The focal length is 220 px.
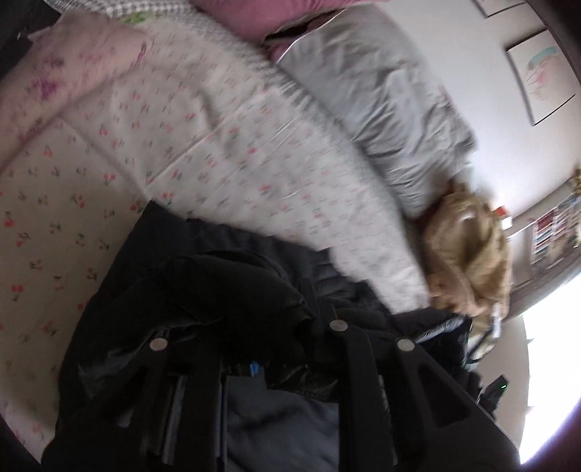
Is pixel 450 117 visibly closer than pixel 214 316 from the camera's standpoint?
No

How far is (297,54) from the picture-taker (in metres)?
0.438

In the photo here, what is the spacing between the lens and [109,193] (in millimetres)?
167

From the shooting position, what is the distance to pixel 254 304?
0.088 metres

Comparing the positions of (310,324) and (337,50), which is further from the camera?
(337,50)

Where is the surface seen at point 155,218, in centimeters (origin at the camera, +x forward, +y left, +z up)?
(18.5, 12.0, 1.9)

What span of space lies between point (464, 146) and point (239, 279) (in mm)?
932

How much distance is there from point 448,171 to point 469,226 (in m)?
0.214

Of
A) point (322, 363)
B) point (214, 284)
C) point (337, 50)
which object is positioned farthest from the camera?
point (337, 50)

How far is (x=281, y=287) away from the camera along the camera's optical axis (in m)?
0.095

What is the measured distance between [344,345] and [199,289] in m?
0.068

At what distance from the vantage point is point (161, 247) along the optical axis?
174mm

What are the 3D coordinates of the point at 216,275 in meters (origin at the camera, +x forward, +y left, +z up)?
(0.099, 0.031, -0.017)

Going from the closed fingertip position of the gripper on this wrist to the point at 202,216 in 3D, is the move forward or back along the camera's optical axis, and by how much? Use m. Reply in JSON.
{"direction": "forward", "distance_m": 0.100}

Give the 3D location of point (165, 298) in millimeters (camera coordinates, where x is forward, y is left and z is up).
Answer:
(101, 61, -31)

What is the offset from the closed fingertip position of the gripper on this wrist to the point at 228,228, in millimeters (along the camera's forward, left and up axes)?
(106, 59, 45)

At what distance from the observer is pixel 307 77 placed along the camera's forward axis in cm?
48.3

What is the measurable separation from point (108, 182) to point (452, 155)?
909 mm

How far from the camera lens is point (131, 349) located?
0.285 feet

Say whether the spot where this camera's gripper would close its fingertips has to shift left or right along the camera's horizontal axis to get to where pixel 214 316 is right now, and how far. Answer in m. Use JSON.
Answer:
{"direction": "left", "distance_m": 0.030}

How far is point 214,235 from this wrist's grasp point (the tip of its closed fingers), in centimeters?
11.8

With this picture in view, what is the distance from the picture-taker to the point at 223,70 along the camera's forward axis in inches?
11.68

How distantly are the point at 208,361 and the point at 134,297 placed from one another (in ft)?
0.238

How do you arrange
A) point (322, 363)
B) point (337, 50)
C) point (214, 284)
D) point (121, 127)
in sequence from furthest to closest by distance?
1. point (337, 50)
2. point (121, 127)
3. point (214, 284)
4. point (322, 363)

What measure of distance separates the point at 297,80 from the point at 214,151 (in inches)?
15.93

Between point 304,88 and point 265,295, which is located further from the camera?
point 304,88

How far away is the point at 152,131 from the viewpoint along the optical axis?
212 mm
